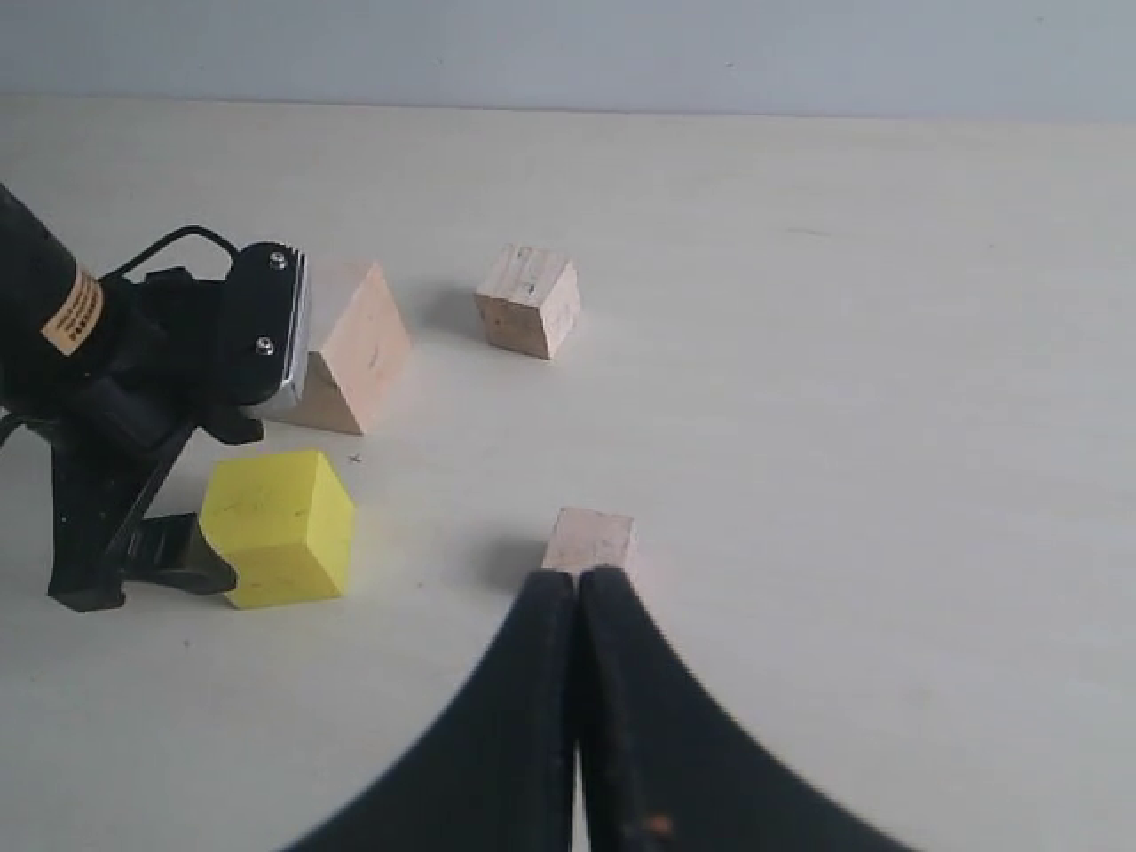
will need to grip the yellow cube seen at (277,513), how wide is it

~8.2 cm

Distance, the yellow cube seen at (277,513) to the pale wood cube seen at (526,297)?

~19.7 cm

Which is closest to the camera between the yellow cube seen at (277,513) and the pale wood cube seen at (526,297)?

the yellow cube

